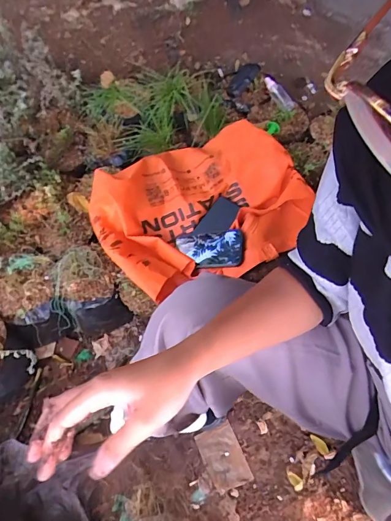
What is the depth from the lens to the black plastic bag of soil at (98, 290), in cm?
81.3
